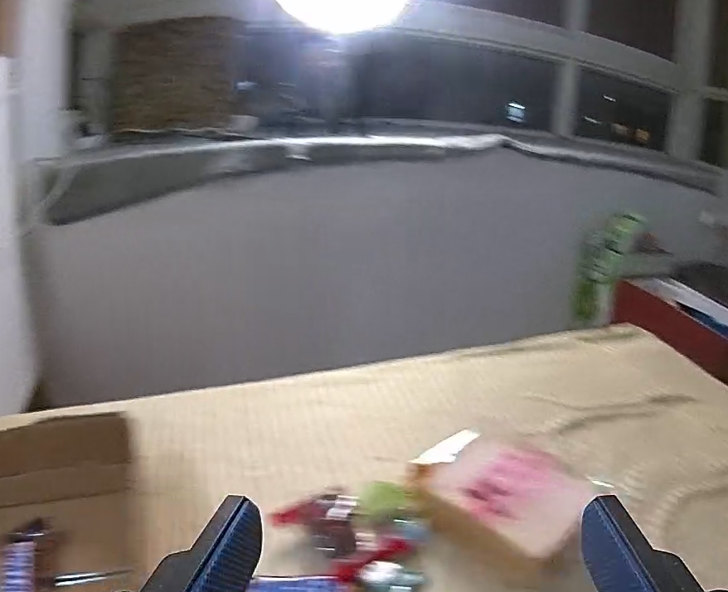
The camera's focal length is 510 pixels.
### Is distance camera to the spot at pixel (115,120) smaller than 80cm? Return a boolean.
False

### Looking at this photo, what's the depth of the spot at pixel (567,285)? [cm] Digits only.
105.6

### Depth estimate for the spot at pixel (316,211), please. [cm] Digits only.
83.3

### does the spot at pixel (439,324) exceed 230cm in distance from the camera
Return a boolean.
False

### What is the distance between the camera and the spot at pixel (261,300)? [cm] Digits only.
86.0

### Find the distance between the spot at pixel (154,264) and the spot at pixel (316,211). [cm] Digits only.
27.8

